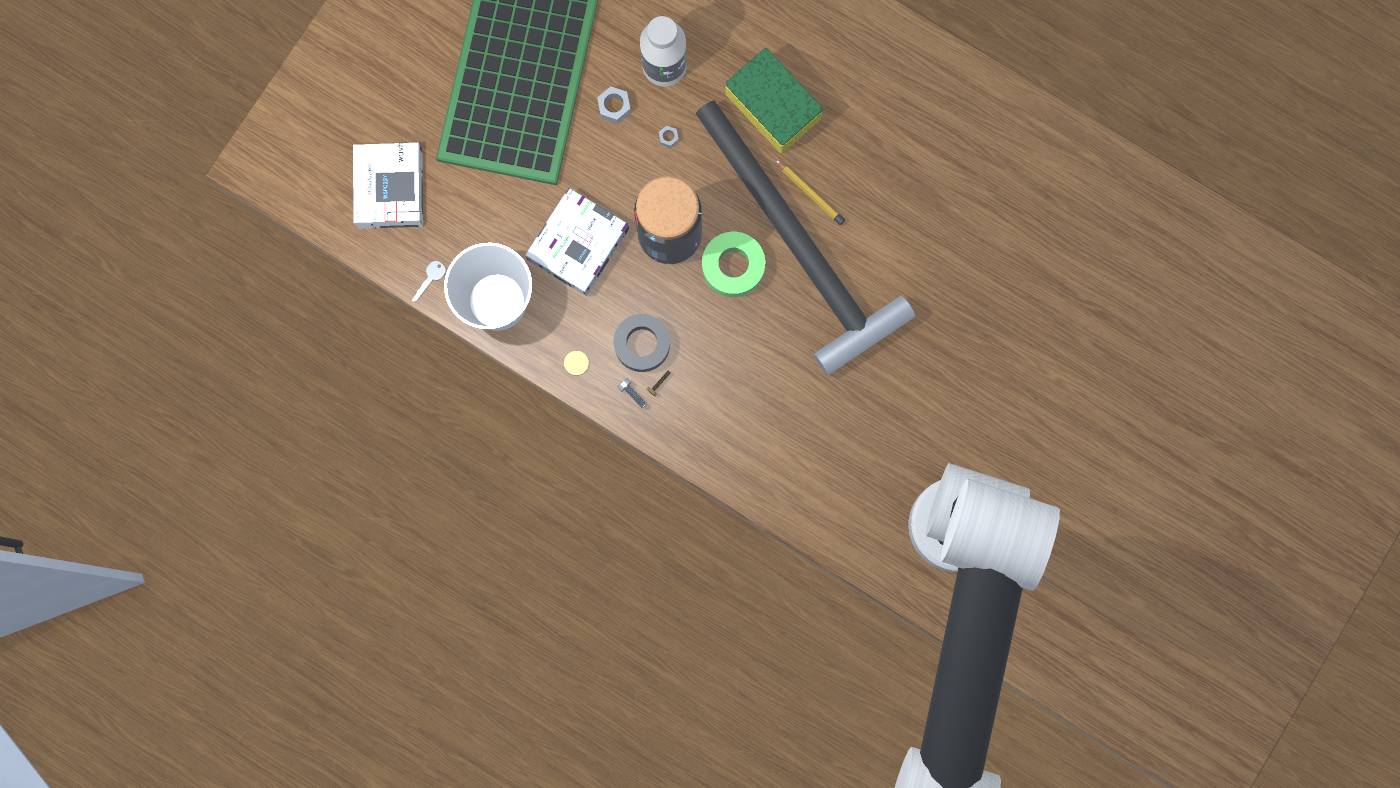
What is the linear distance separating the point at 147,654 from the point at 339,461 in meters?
0.40

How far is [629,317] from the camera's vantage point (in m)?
2.00

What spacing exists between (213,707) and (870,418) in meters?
1.30

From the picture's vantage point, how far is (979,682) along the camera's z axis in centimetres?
159.9

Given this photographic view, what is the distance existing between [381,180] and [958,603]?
0.79 meters

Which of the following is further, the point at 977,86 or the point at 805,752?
the point at 805,752

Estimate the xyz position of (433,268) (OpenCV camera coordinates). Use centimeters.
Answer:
(-28.0, -13.2, 203.0)

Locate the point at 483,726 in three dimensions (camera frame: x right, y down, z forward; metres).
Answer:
(-0.317, 0.488, 2.835)

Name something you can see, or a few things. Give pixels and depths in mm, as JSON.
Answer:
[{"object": "coin", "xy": [576, 363], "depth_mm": 2016}, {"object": "box", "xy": [387, 185], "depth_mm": 2016}]

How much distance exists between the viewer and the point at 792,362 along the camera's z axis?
2017 mm

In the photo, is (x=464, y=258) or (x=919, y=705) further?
(x=919, y=705)

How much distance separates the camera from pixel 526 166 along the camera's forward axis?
2.03m

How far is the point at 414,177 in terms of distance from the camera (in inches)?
79.40

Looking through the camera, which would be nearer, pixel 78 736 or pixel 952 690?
pixel 952 690

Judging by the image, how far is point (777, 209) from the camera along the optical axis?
2014 mm

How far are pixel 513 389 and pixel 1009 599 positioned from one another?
4.699 ft

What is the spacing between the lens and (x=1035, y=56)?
2974 millimetres

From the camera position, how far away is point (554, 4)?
6.743 feet
